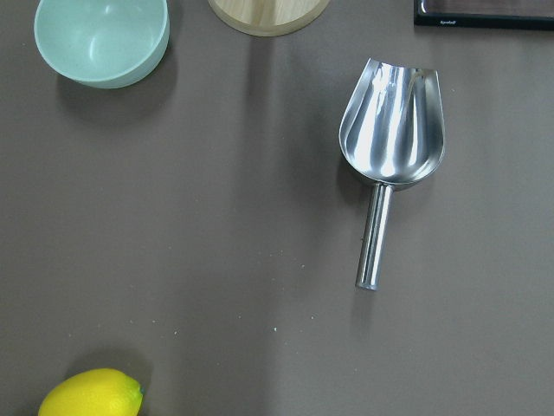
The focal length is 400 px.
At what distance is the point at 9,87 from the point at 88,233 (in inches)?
7.71

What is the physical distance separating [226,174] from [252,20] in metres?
0.171

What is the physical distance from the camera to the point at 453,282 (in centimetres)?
38.1

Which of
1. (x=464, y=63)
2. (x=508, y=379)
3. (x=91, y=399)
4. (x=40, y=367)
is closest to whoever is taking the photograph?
(x=91, y=399)

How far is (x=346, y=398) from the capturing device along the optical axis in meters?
0.368

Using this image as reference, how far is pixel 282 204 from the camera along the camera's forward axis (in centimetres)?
40.4

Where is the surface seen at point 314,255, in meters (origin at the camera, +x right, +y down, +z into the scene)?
(0.036, 0.048, 0.393)

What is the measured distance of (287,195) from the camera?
1.331 ft

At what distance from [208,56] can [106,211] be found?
198 millimetres

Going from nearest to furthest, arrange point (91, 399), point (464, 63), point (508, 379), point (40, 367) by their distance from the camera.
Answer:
point (91, 399), point (508, 379), point (40, 367), point (464, 63)

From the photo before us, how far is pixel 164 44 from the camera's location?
410mm

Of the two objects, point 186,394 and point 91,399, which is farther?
point 186,394

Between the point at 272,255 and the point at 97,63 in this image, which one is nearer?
the point at 272,255

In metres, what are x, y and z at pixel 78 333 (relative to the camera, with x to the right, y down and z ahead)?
(-0.196, 0.124, 0.393)

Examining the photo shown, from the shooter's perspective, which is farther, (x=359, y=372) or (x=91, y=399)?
(x=359, y=372)

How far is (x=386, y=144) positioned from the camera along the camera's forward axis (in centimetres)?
38.7

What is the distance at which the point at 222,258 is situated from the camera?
39.8 cm

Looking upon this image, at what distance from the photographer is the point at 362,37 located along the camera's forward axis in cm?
43.2

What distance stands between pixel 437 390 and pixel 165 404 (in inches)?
9.93

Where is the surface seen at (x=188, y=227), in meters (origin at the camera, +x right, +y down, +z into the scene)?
(-0.091, 0.021, 0.406)

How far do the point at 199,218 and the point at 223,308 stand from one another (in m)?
0.092

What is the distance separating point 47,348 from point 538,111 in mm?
546

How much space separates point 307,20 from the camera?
1.425 feet
